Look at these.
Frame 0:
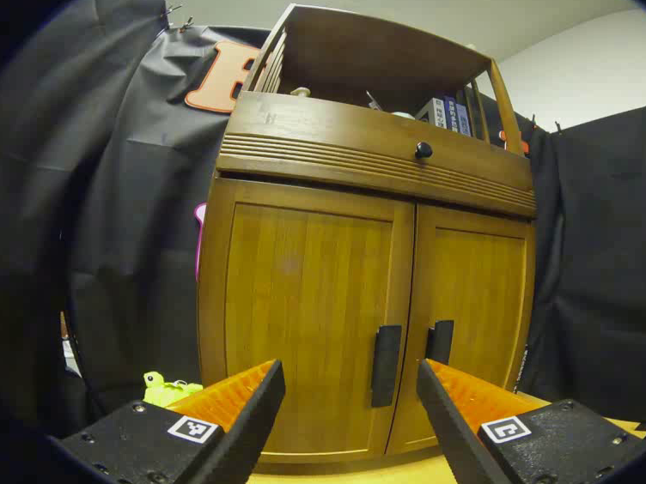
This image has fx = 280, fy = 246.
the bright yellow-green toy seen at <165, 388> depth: 36.5 centimetres
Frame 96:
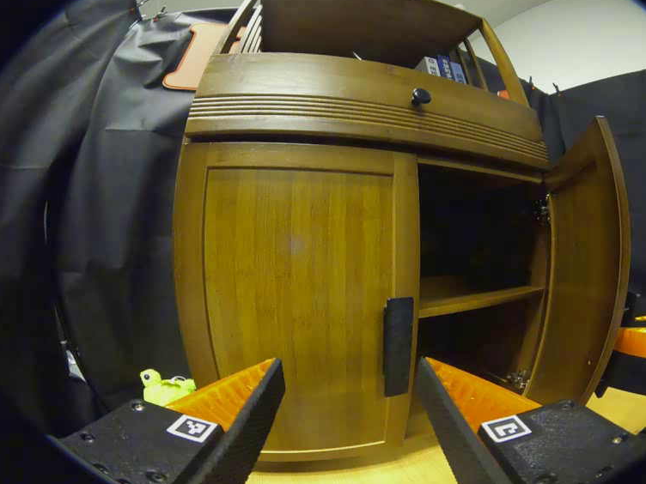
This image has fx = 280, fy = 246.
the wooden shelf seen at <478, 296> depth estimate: 34.9 centimetres
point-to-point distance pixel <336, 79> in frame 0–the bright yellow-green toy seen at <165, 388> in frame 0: 95.3 centimetres
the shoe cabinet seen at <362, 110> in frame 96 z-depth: 28.3 centimetres
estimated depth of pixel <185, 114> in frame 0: 59.7 centimetres
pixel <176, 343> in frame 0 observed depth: 58.9 centimetres
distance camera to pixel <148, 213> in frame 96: 53.7 centimetres
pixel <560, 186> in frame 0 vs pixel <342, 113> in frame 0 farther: pixel <560, 186> in frame 0
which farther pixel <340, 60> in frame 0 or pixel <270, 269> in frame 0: pixel <340, 60> in frame 0
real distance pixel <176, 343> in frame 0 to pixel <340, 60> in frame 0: 94.8 centimetres
